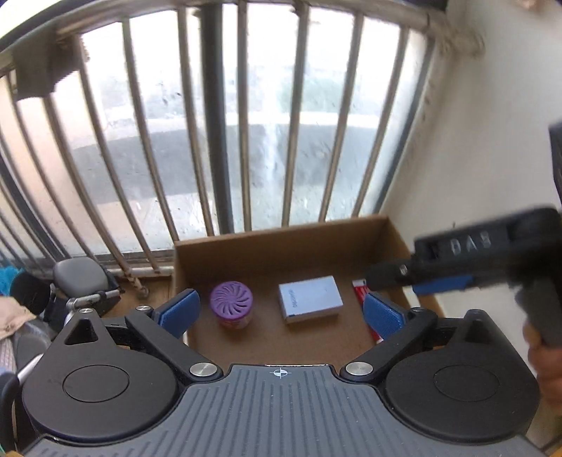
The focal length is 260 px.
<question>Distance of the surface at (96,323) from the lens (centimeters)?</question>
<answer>The camera is 7.1 centimeters from the surface at (96,323).</answer>
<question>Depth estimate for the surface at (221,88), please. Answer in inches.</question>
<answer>It's roughly 20.4 inches from the lens.</answer>
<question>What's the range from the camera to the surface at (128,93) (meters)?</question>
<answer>It's roughly 0.448 meters from the lens.</answer>
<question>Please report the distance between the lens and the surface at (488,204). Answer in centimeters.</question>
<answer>It's 52.4 centimeters away.</answer>
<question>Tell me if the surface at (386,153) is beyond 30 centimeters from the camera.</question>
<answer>yes</answer>
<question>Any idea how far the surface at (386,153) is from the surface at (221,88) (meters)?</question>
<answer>About 0.517 meters, straight-line.</answer>
